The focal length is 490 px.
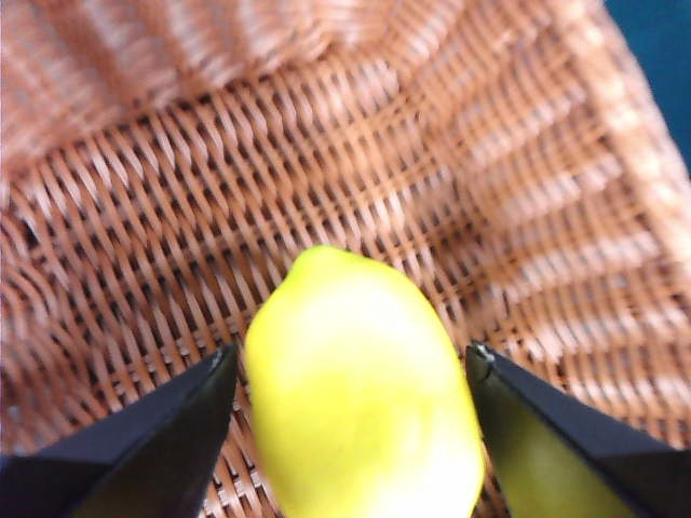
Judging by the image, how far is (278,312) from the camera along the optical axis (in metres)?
0.12

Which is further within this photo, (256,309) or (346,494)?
(256,309)

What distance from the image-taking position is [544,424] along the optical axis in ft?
0.26

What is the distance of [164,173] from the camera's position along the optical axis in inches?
6.31

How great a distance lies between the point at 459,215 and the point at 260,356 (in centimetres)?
9.1

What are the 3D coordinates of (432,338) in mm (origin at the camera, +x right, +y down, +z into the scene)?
(18, 18, 113)

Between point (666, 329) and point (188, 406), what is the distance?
117 mm

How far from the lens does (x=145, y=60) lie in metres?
0.15

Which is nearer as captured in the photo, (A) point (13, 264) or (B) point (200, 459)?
(B) point (200, 459)

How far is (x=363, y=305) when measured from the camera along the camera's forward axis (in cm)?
11.2

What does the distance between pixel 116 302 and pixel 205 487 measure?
99 millimetres

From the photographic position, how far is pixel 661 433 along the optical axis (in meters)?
0.14

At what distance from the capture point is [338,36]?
169 mm

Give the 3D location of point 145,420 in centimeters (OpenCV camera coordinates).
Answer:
(-3.3, 2.5, 7.7)

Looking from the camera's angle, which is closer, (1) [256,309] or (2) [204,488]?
(2) [204,488]

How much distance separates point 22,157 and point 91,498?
5.45 inches

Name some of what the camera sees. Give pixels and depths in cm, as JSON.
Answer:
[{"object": "lemon", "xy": [362, 394], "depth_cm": 10.3}]

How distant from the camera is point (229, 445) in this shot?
8.4 cm
